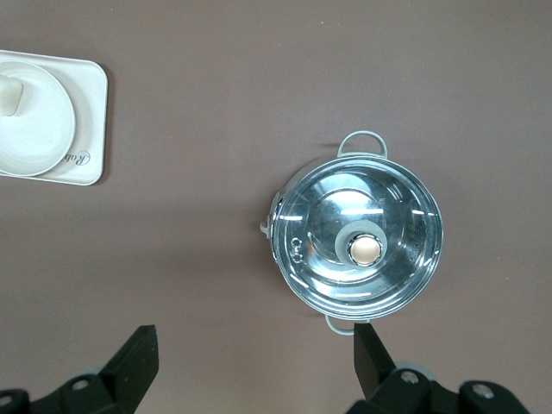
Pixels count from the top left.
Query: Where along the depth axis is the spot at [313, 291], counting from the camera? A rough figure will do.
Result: 0.50 metres
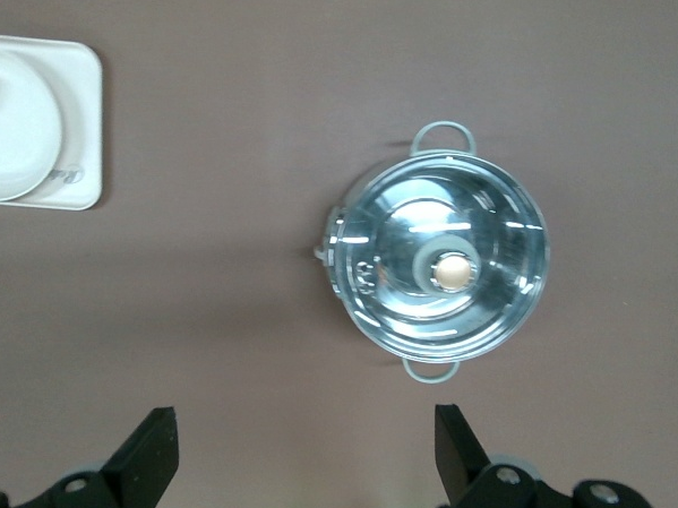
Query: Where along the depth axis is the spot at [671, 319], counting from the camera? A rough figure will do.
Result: 0.63 metres
